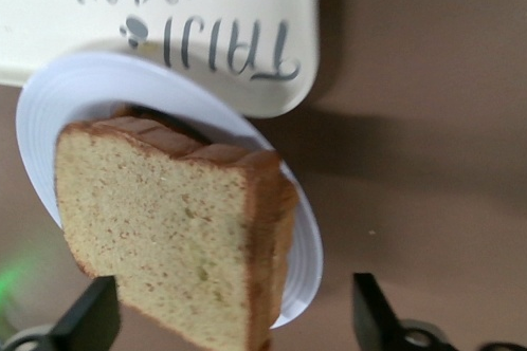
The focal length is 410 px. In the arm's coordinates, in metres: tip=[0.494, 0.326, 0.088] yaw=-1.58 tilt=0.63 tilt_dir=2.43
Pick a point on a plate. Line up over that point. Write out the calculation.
Plate: at (306, 247)
Where the gripper would land: (260, 242)
Gap right in the picture ≈ 0.012 m
Gap up in the picture ≈ -0.033 m
Picture right, in the arm's axes = (cos(yaw), sin(yaw)) = (cos(-1.58), sin(-1.58)) = (-0.009, -1.000)
Picture up, in the arm's axes = (-sin(yaw), cos(yaw)) = (1.000, -0.009)
Move = gap right × picture right + gap up × picture up = 0.012 × (-0.009, -1.000) + (-0.033) × (1.000, -0.009) = (-0.033, -0.012) m
New position = tip + move = (0.494, 0.326) + (-0.033, -0.012) = (0.461, 0.314) m
Distance to move = √((-0.033)² + (-0.012)²) = 0.035 m
Already lined up (within 0.02 m)? 0.035 ≥ 0.02, so no
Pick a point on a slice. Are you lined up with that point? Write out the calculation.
Slice: at (166, 226)
Where the gripper would land: (260, 242)
Gap right in the picture ≈ -0.047 m
Gap up in the picture ≈ -0.005 m (measured parallel to the ground, though from here the point appears above the landing spot)
Picture right, in the arm's axes = (cos(yaw), sin(yaw)) = (cos(-1.58), sin(-1.58)) = (-0.009, -1.000)
Picture up, in the arm's axes = (-sin(yaw), cos(yaw)) = (1.000, -0.009)
Move = gap right × picture right + gap up × picture up = -0.047 × (-0.009, -1.000) + (-0.005) × (1.000, -0.009) = (-0.005, 0.047) m
New position = tip + move = (0.494, 0.326) + (-0.005, 0.047) = (0.489, 0.373) m
Distance to move = √((-0.005)² + 0.047²) = 0.047 m
Lined up (within 0.02 m)? 0.047 ≥ 0.02, so no
